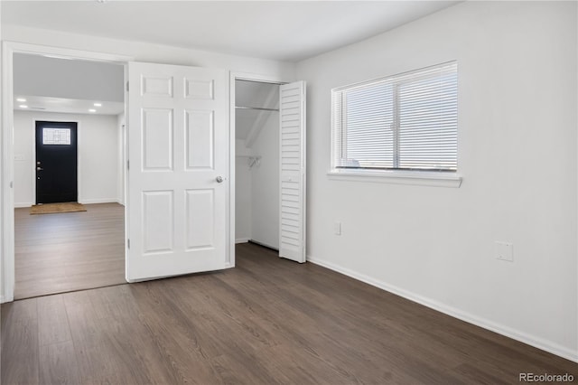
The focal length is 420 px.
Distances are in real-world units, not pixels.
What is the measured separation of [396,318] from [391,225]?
84cm

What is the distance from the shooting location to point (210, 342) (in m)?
2.55

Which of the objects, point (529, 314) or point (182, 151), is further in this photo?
point (182, 151)

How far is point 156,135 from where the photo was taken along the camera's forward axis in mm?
3836

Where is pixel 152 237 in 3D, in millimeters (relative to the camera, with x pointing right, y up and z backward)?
(-1272, -416, -3877)

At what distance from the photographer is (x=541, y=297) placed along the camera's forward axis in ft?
8.20

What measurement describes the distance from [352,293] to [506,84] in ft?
6.42

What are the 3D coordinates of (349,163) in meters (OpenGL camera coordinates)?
(0.59, 0.29, -4.08)

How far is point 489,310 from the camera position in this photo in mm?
2773

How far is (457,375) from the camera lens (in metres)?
2.17

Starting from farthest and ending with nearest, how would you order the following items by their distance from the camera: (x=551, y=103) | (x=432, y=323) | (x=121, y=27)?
1. (x=121, y=27)
2. (x=432, y=323)
3. (x=551, y=103)

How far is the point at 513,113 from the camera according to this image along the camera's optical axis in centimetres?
261

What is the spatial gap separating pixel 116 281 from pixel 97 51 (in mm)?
2068

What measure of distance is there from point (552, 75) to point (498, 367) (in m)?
1.68

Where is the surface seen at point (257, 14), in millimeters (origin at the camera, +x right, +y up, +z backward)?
(-234, 1335, -3137)

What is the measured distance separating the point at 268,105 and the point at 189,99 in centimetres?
145

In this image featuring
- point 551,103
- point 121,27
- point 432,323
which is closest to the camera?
point 551,103

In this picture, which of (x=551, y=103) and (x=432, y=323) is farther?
(x=432, y=323)

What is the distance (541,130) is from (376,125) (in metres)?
1.48

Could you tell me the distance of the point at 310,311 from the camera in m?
3.11

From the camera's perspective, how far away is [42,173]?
992 centimetres

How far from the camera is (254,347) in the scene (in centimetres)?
249

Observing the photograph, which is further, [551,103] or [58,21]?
[58,21]
